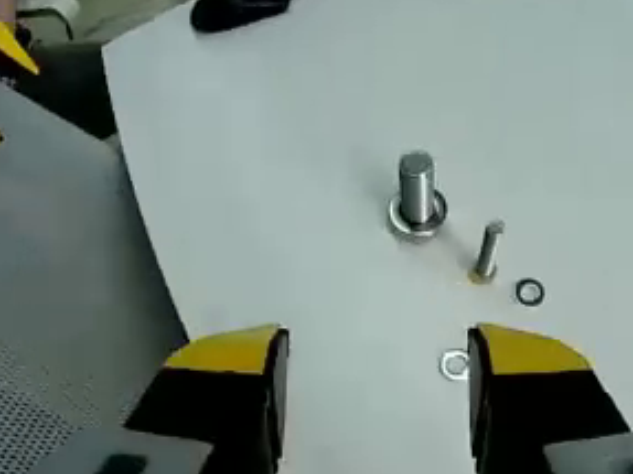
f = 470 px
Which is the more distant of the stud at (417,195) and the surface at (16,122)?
the surface at (16,122)
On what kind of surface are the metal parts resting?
The metal parts are resting on a smooth, whitish surface.
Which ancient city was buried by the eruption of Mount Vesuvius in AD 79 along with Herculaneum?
Pompeii
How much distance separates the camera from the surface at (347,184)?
12.9 inches
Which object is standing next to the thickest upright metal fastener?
A thinner upright bolt
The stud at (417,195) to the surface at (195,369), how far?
7.4 inches
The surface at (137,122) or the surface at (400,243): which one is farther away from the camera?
the surface at (137,122)
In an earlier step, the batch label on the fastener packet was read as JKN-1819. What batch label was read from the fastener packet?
JKN-1819
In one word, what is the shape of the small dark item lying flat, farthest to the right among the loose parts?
Ring
